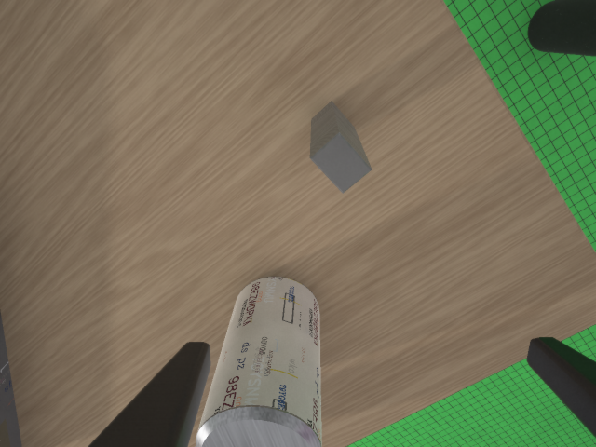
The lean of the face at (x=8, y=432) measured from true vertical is 0°.
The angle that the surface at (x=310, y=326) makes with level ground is 90°.
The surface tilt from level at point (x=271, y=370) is 90°.
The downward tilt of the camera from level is 64°.
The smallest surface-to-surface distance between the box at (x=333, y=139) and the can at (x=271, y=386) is 10.4 cm.
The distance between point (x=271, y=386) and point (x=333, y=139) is 12.8 cm.
